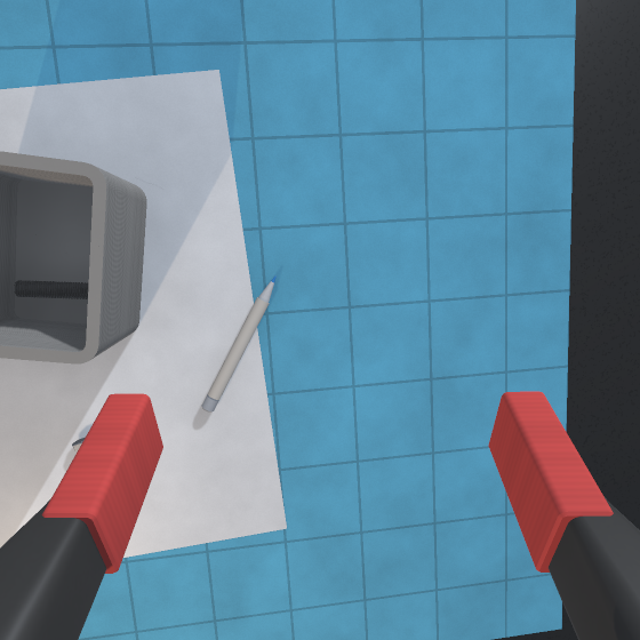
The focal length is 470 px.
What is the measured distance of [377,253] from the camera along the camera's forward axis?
30.6 cm

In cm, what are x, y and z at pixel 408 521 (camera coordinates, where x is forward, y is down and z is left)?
(33.7, 14.4, -6.3)

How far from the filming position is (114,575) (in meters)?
0.319

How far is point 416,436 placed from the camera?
1.076 ft

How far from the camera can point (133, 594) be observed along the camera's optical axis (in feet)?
1.060

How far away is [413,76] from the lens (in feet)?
0.955

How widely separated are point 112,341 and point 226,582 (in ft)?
0.643

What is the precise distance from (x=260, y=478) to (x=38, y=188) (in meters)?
0.226

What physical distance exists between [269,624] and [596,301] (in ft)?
3.387

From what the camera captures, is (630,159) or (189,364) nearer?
(189,364)

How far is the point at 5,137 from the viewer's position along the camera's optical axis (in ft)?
0.890

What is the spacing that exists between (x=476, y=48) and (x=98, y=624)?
452mm

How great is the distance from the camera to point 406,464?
33.1 cm

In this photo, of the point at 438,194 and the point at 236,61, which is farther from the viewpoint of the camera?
the point at 438,194

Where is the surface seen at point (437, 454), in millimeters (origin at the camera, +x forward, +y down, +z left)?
(332, 94, -82)

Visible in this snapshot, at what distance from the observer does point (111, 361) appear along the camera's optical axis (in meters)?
0.297

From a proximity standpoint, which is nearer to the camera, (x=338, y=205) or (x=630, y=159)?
(x=338, y=205)
